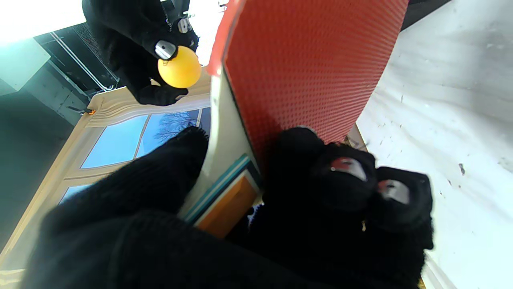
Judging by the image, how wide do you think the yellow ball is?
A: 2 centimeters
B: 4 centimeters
B
